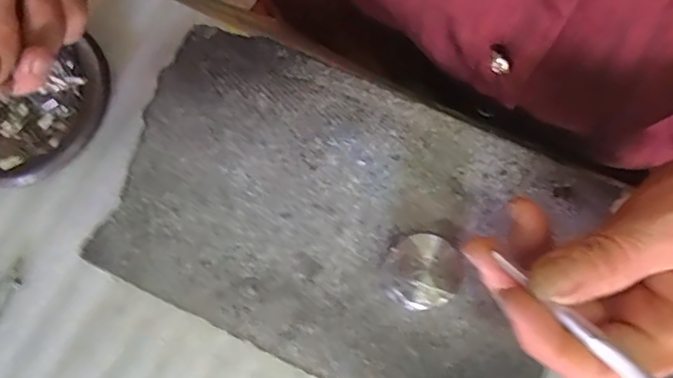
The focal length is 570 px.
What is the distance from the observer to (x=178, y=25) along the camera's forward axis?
373 millimetres

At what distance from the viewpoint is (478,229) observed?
0.931 ft

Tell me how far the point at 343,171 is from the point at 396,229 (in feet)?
0.133

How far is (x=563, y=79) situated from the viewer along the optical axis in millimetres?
261

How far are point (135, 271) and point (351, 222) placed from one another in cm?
10.9

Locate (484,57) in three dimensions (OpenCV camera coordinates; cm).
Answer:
(7.2, -6.4, 27.7)

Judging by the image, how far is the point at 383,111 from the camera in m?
0.306

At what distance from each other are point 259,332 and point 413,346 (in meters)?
0.074

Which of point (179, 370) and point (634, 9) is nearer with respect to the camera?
point (634, 9)

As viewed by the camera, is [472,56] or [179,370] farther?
[179,370]

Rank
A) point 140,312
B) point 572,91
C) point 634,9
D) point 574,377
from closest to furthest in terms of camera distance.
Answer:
point 574,377 → point 634,9 → point 572,91 → point 140,312

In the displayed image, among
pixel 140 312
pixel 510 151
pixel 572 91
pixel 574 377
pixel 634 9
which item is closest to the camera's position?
pixel 574 377

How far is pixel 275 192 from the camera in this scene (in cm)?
29.3

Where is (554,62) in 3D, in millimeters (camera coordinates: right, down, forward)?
(98, -57, 254)

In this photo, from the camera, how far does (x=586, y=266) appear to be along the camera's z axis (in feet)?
0.664

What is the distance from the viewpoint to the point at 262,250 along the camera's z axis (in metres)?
0.284

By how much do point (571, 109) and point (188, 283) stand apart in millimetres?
207

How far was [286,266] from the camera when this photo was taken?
282mm

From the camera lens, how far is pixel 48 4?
11.28 inches

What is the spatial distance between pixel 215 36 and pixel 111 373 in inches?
7.83

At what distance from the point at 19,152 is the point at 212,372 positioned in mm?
180

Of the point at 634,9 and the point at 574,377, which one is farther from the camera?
the point at 634,9

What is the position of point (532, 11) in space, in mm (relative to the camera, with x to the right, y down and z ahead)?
(84, -76, 243)
